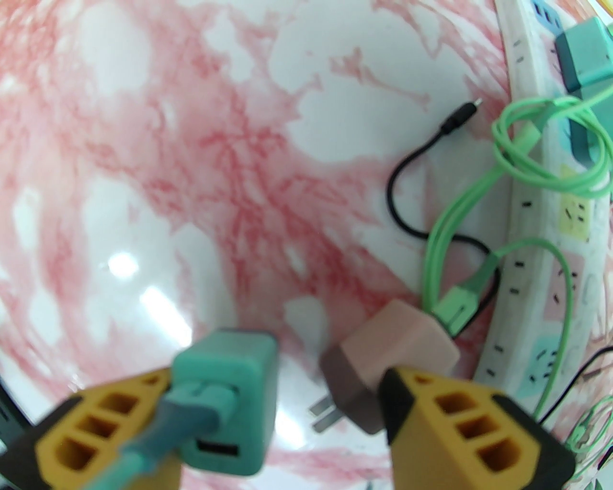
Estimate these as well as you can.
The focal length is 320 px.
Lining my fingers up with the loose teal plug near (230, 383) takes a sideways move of 1.6 cm left.
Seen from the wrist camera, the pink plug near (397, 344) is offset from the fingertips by 3.4 cm right.
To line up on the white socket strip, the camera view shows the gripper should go up.
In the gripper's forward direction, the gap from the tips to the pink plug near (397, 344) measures 1.1 cm.
